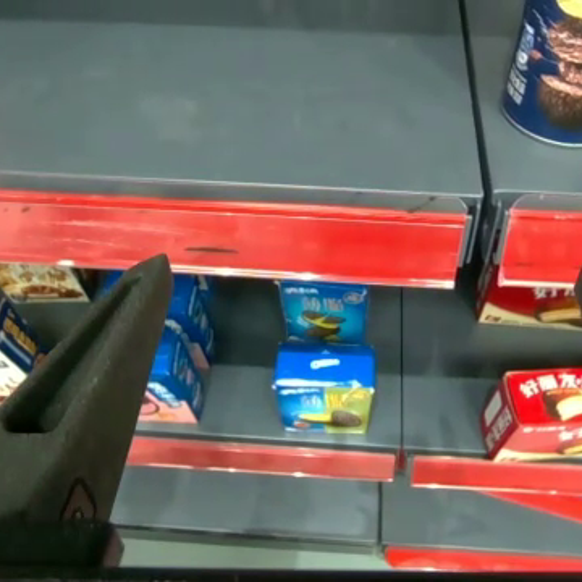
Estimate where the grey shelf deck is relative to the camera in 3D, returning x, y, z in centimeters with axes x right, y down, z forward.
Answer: [-7.0, -11.1, 30.7]
